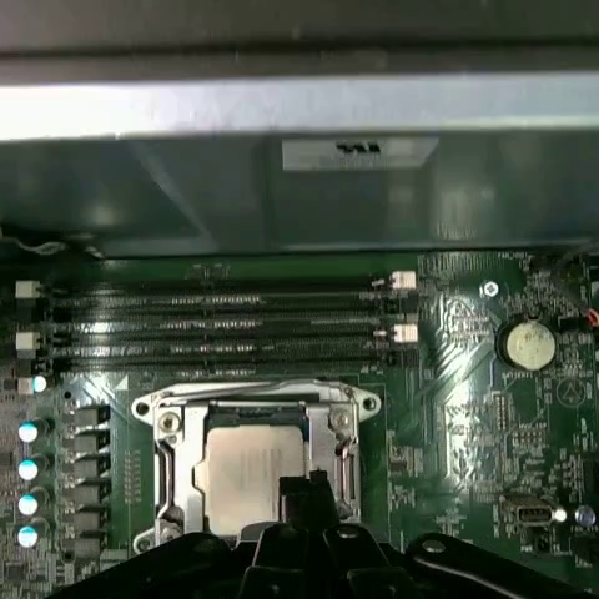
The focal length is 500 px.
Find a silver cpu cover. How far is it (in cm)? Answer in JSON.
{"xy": [227, 437], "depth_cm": 19.7}
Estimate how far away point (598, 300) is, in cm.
22.3
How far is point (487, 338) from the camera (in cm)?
20.7
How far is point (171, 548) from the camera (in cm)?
10.6
